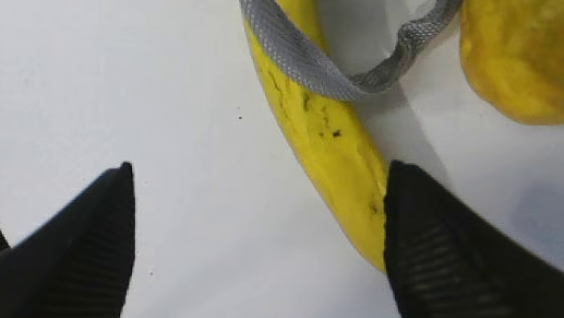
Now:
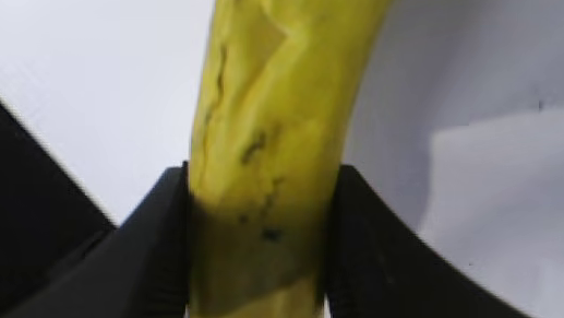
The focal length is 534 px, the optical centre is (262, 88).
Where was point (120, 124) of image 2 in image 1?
[21, 123]
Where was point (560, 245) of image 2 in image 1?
[265, 208]
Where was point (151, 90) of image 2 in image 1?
[48, 102]
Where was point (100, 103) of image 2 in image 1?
[10, 108]
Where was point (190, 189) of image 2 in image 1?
on the gripper
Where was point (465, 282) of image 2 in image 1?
on the gripper
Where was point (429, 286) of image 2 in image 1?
on the gripper
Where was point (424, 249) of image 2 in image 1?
on the gripper
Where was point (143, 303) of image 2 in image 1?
on the gripper
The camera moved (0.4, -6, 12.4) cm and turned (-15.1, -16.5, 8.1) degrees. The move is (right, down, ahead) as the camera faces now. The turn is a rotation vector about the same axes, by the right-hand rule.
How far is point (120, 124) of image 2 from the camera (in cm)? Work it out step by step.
Match in image 1: (21, 123)
Lens distortion: small
With the camera's turn undone = (21, 123) rotated by (15.1, 16.5, -8.1) degrees = (185, 4)
Shift in y = 4 - 124 = -120 px
Pixels from centre = 4 - 88 = -84 px
Depth = (focal length * move down - pixels from centre * move ahead) / shift = (534 * (-6) - (-84) * 12.4) / (-120) = (-3204 - (-1041.6)) / (-120) = -2162.4 / (-120) = 18.0 cm
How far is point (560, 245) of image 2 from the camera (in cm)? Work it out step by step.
Match in image 1: (265, 208)
Lens distortion: small
With the camera's turn undone = (265, 208) rotated by (15.1, 16.5, -8.1) degrees = (429, 54)
Shift in y = 54 - 245 = -191 px
Pixels from centre = 54 - 88 = -34 px
Depth = (focal length * move down - pixels from centre * move ahead) / shift = (534 * (-6) - (-34) * 12.4) / (-191) = (-3204 - (-421.6)) / (-191) = -2782.4 / (-191) = 14.6 cm
